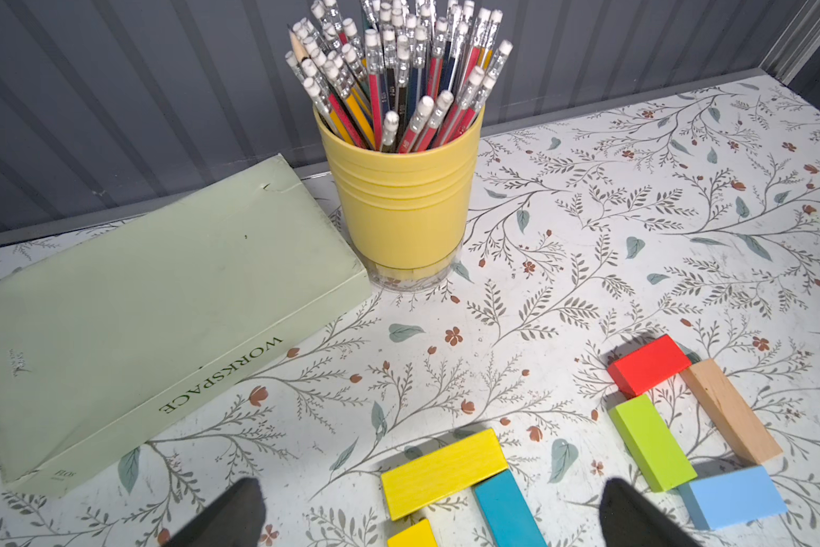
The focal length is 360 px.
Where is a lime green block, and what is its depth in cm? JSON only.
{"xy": [657, 454], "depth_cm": 26.3}
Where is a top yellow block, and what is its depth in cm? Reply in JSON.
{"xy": [467, 462], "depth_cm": 26.0}
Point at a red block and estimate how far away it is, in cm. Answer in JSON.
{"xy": [657, 361], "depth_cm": 29.9}
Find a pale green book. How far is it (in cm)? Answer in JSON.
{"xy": [135, 323], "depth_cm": 28.3}
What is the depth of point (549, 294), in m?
0.348
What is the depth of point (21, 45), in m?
0.300
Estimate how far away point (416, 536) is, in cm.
23.6
